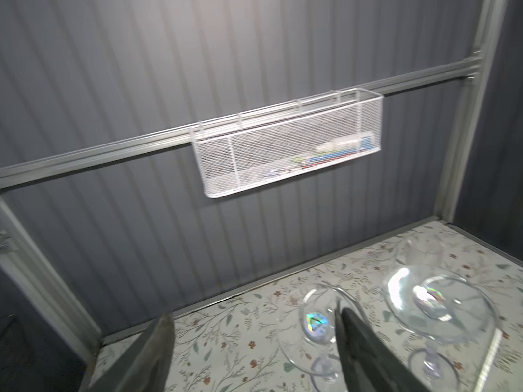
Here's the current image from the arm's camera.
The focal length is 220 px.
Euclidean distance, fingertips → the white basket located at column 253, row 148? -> My estimate: 351 mm.
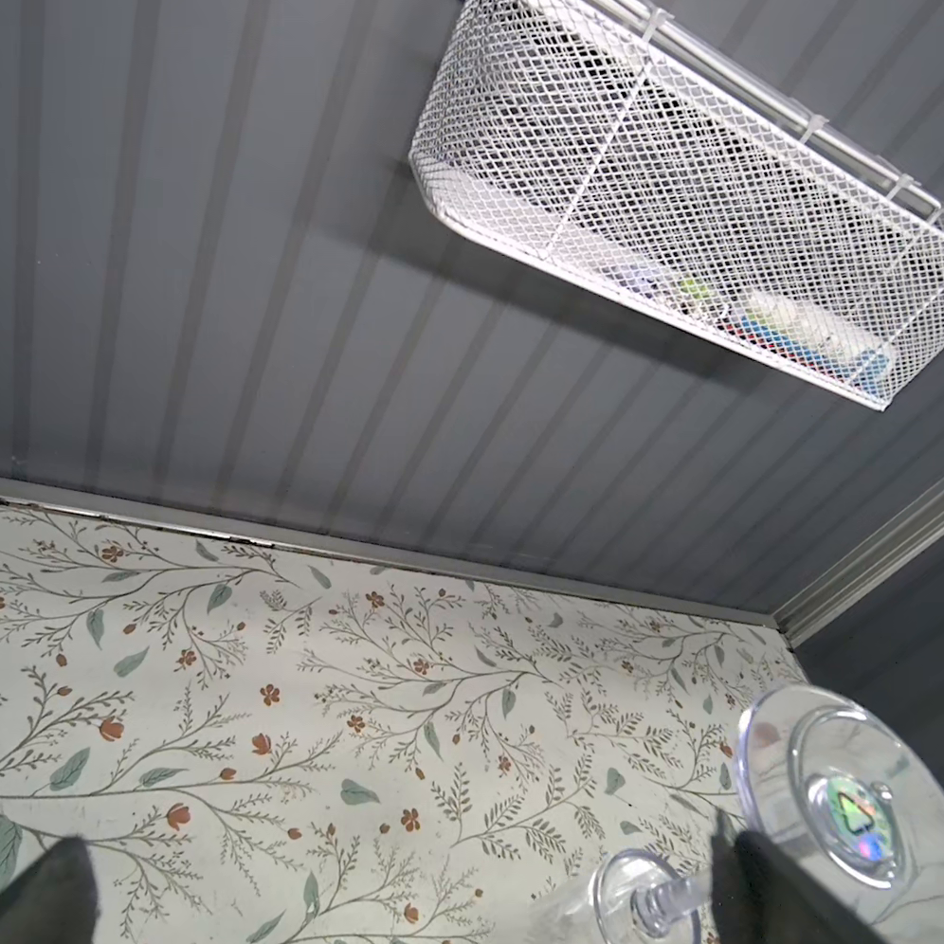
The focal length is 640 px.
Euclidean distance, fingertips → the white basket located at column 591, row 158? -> My estimate: 331 mm.
